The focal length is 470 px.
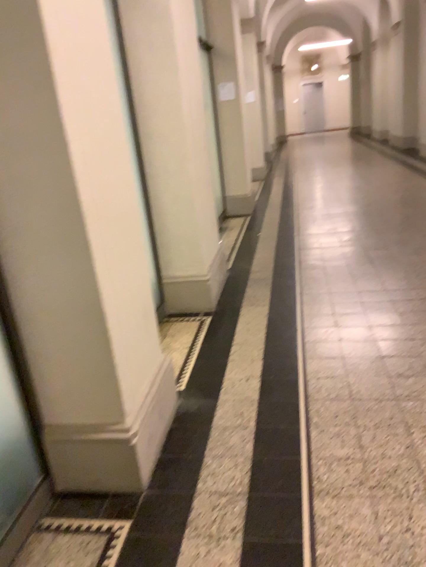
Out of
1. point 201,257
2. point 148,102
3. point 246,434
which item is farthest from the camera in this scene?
point 201,257

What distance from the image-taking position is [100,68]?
5.91 ft

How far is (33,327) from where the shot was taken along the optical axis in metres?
1.68

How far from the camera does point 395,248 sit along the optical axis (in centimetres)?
455

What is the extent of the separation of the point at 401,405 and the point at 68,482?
1495 mm

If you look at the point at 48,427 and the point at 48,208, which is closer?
the point at 48,208

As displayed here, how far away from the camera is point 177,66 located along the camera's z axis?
315 centimetres

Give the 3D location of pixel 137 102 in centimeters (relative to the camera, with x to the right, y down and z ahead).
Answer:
(-48, -113, 305)

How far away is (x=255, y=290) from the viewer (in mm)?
3871

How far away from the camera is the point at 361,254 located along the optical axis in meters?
4.43

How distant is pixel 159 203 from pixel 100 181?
4.90 feet

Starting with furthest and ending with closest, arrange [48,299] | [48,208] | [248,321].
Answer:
[248,321]
[48,299]
[48,208]

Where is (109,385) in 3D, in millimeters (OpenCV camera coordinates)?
(-377, 395, 1727)

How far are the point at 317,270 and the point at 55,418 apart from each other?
2.85 meters

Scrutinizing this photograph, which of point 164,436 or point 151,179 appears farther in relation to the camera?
point 151,179

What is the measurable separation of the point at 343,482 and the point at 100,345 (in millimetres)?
1047

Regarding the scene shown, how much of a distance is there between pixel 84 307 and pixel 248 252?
3370mm

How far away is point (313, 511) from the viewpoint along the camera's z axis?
167cm

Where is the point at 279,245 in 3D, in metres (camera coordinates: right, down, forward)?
(0.71, -0.33, 4.97)

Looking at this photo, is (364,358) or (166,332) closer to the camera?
(364,358)

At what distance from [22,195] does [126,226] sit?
532mm

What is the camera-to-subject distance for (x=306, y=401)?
232cm

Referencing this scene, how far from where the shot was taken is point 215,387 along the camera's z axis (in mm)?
2527
